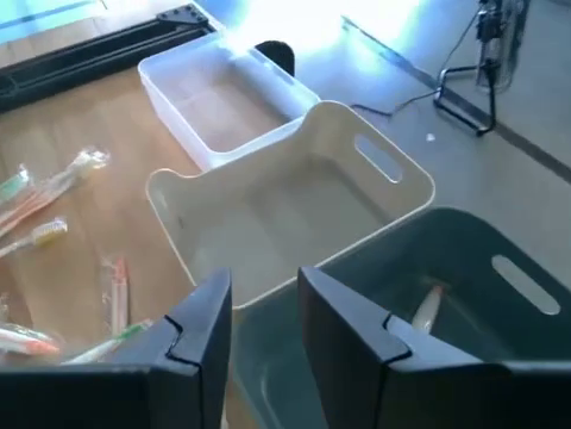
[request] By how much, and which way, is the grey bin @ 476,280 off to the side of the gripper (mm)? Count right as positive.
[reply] 171
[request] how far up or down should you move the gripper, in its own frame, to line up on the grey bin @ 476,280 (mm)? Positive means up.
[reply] -92
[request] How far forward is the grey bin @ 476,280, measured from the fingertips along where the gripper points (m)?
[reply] 0.157
